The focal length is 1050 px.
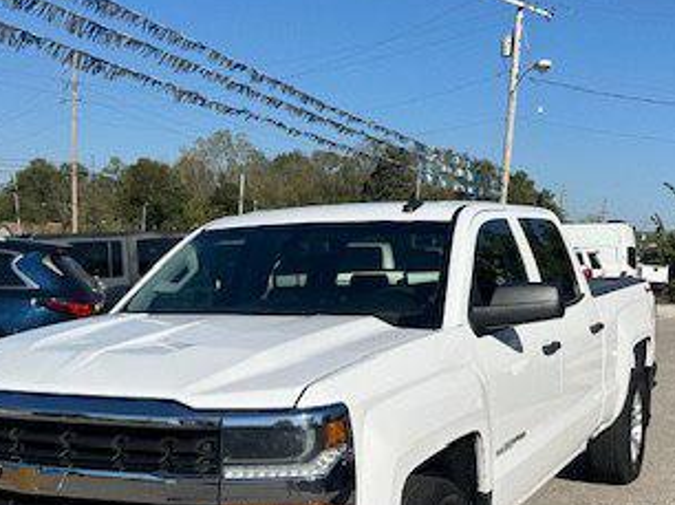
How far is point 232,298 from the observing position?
185 inches

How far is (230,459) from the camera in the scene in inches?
116

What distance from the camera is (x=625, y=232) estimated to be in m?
31.3

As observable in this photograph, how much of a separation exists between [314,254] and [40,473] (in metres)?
1.98

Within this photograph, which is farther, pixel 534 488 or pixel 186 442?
pixel 534 488

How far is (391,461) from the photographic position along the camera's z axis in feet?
10.5

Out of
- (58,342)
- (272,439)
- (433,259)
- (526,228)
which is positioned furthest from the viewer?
(526,228)

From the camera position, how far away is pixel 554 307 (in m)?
4.25

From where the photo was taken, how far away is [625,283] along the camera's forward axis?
787 cm

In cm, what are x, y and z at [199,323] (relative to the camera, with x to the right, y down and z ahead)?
(-56, 29, 423)

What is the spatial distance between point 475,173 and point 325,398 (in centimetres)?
4404

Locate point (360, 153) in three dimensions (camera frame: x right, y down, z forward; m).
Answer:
(0.73, -3.21, 35.12)

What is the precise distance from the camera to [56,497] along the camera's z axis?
10.1 ft

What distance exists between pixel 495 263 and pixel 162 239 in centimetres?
932

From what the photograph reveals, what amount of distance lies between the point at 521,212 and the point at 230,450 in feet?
10.2

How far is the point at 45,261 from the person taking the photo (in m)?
9.31

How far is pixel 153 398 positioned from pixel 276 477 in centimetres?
44

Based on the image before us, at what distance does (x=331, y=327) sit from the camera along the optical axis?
12.9 feet

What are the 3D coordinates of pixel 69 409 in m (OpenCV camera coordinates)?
(-0.80, 0.47, 3.07)

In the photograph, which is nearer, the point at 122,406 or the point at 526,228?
the point at 122,406

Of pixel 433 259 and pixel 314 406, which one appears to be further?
pixel 433 259

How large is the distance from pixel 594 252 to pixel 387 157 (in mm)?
13912

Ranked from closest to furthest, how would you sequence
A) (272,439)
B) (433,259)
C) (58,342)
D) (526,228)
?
(272,439) < (58,342) < (433,259) < (526,228)
